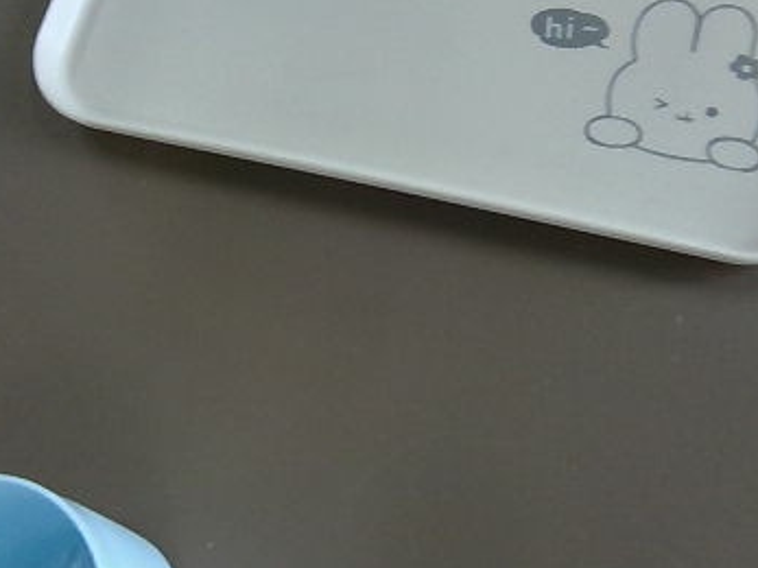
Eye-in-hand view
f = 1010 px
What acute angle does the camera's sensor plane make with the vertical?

About 71°

